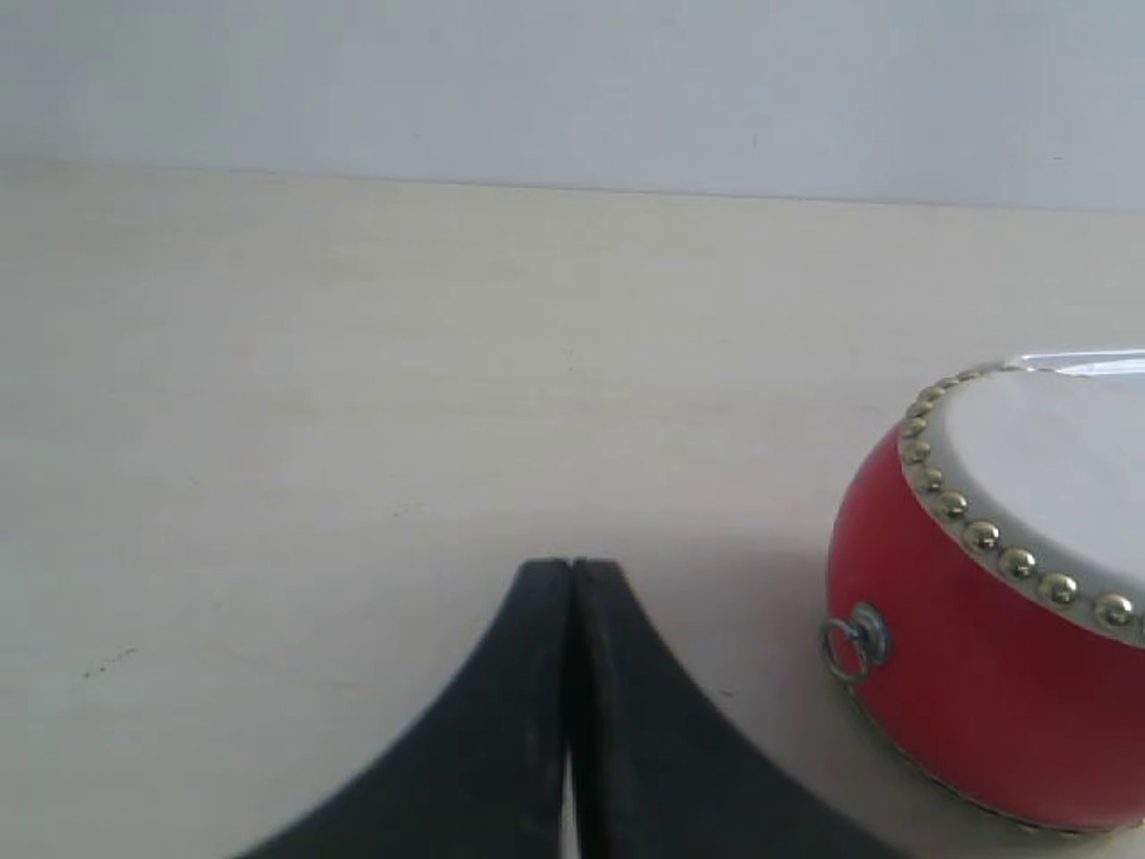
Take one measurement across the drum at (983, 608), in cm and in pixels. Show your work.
Physical span ≈ 14.0 cm
Opposite edges: (983, 365), (983, 807)
Apparent span = 807 - 365 = 442 px
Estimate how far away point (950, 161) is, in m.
0.692
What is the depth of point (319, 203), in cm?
60.9
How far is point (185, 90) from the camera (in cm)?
59.9
